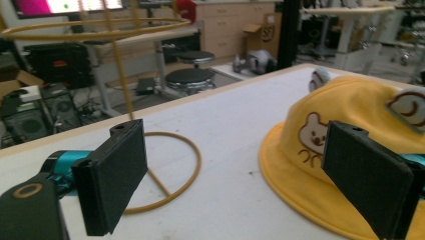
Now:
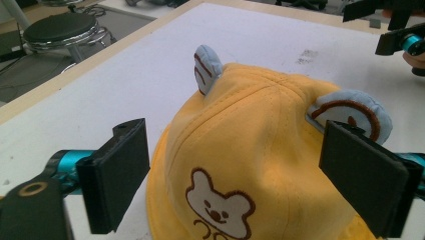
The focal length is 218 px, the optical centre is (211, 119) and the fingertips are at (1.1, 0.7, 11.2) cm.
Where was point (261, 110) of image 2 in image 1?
[354, 88]
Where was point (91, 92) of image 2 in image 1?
[224, 101]
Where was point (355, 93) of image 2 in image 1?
[418, 88]
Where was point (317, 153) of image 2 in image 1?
[390, 125]
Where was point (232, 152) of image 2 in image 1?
[335, 102]
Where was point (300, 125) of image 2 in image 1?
[379, 108]
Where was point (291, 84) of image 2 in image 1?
[375, 83]
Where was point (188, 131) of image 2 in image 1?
[309, 96]
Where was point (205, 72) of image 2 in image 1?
[319, 80]
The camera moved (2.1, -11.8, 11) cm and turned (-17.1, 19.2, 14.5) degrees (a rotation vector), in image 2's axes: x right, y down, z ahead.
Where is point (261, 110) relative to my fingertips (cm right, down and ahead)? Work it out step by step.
Match in image 1: (354, 88)
Lens distortion: small
Without the rotation = (354, 88) rotated by (17.1, -19.2, -14.5) degrees = (256, 0)
Disparity in y = 0 - 110 = -110 px
Pixels from centre = 0 - 119 = -119 px
Depth = (focal length · move down - pixels from centre · move ahead) / disparity = (218 · (-11.8) - (-119) · 11) / (-110) = (-2572.4 - (-1309)) / (-110) = -1263.4 / (-110) = 11.5 cm
Right of the camera = (x - centre x) · depth / focal length = (261 - 211) · 11.5 / 218 = 2.6 cm
Down from the camera = (y - centre y) · depth / focal length = (110 - 119) · 11.5 / 218 = -0.5 cm
From the fingertips = (right, down, depth) - fingertips = (2.6, -0.5, 11.5) - (1.1, 0.7, 11.2) = (1.5, -1.2, 0.3) cm
Would closing now pinch that exact spot? maybe
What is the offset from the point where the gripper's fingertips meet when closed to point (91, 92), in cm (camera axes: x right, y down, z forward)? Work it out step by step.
Match in image 1: (224, 101)
Lens distortion: small
Without the rotation = (224, 101) rotated by (17.1, -19.2, -14.5) degrees = (133, 36)
Disparity in y = 36 - 92 = -56 px
Pixels from centre = 36 - 119 = -83 px
Depth = (focal length · move down - pixels from centre · move ahead) / disparity = (218 · (-11.8) - (-83) · 11) / (-56) = (-2572.4 - (-913)) / (-56) = -1659.4 / (-56) = 29.6 cm
Right of the camera = (x - centre x) · depth / focal length = (91 - 211) · 29.6 / 218 = -16.3 cm
Down from the camera = (y - centre y) · depth / focal length = (92 - 119) · 29.6 / 218 = -3.7 cm
From the fingertips = (right, down, depth) - fingertips = (-16.3, -3.7, 29.6) - (1.1, 0.7, 11.2) = (-17.4, -4.4, 18.4) cm
Would closing now pinch that exact spot? no
